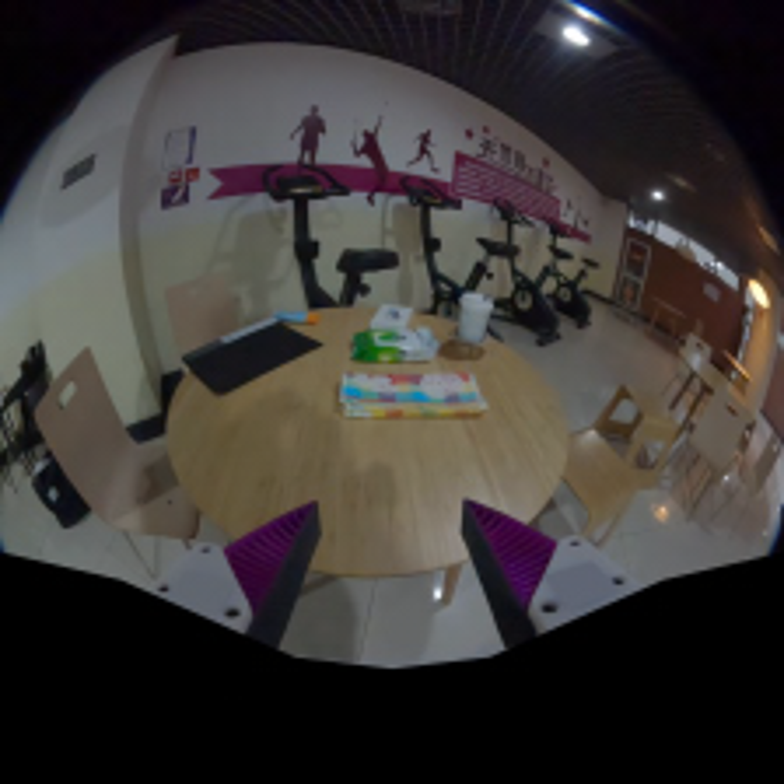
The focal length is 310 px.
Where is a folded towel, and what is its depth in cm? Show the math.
Location: (411, 393)
Opposite edges: (341, 398), (480, 393)
Span in the image = √((480 - 341)² + (398 - 393)²) = 139 px
Real span ≈ 28.5 cm
Depth = focal length · real span / span in the image = 310 · 28.5 / 139 = 63.6 cm
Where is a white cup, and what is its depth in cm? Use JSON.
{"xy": [474, 320], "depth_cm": 76.4}
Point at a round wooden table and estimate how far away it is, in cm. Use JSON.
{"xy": [351, 456], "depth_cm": 47.5}
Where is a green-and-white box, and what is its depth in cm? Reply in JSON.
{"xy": [390, 341], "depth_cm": 74.5}
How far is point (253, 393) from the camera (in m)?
0.59
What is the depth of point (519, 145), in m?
2.67
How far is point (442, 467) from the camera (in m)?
0.47
